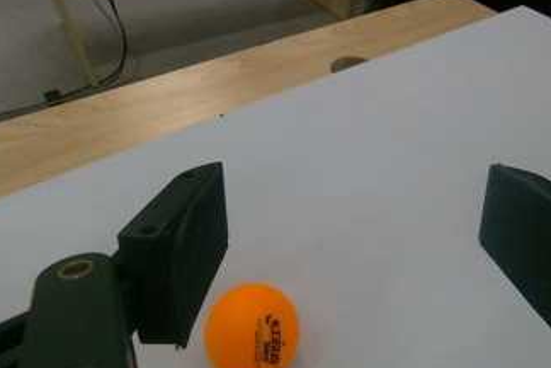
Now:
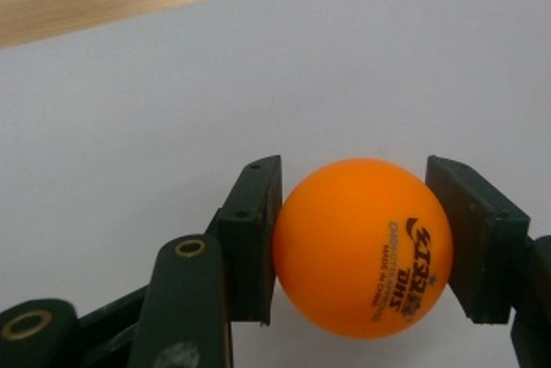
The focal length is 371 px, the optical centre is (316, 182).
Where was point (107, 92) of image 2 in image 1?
[99, 220]
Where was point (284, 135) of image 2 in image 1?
[243, 240]
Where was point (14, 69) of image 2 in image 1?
[21, 208]
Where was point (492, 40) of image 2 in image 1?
[402, 139]
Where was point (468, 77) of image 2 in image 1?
[384, 173]
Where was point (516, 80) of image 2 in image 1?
[421, 171]
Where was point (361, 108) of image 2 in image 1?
[302, 210]
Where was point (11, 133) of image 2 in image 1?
[22, 265]
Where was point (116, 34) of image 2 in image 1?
[103, 169]
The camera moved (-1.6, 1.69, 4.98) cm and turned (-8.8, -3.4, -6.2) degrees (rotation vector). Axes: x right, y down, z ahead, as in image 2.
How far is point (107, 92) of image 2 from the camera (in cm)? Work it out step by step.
In image 1: (99, 220)
Lens distortion: small
With the camera's turn undone = (99, 220) rotated by (8.8, 3.4, 6.2) degrees = (128, 141)
Disparity in y = 141 - 92 = 49 px
Pixels from centre = 141 - 182 = -41 px
Depth = (focal length * move down - pixels from centre * move ahead) / disparity = (371 * 1.69 - (-41) * 4.98) / 49 = (626.99 - (-204.18)) / 49 = 831.17 / 49 = 17.0 cm
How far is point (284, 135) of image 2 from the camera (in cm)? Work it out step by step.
In image 1: (243, 240)
Lens distortion: small
With the camera's turn undone = (243, 240) rotated by (8.8, 3.4, 6.2) degrees = (264, 176)
Disparity in y = 176 - 135 = 41 px
Pixels from centre = 176 - 182 = -6 px
Depth = (focal length * move down - pixels from centre * move ahead) / disparity = (371 * 1.69 - (-6) * 4.98) / 41 = (626.99 - (-29.88)) / 41 = 656.87 / 41 = 16.0 cm
